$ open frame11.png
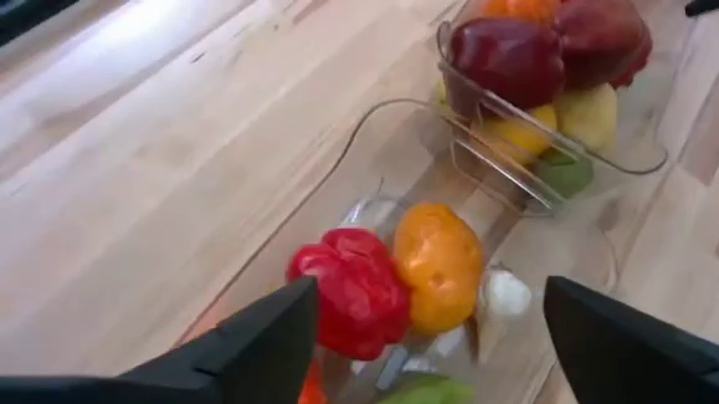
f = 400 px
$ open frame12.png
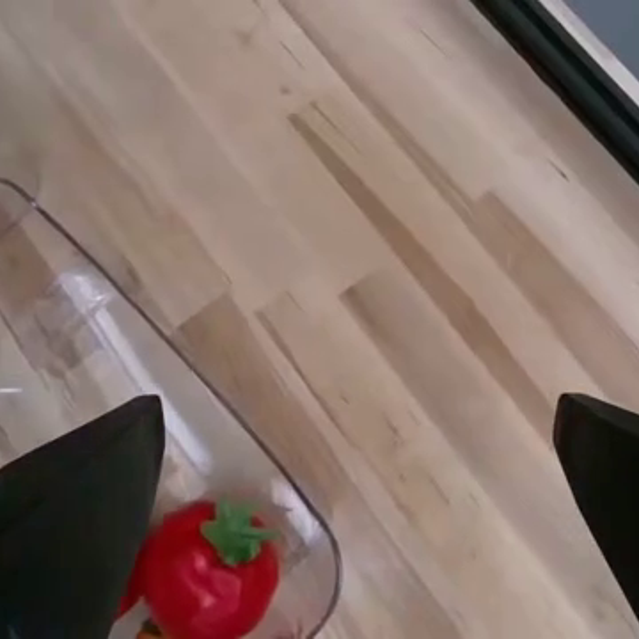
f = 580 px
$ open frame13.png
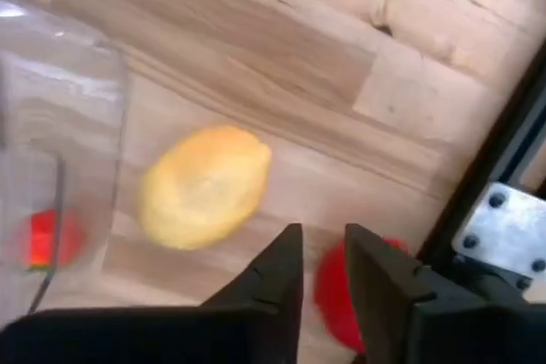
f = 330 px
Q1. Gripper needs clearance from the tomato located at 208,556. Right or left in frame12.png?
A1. right

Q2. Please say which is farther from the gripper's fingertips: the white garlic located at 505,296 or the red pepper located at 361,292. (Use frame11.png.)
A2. the white garlic

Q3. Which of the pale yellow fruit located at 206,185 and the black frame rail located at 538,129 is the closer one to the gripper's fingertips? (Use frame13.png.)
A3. the pale yellow fruit

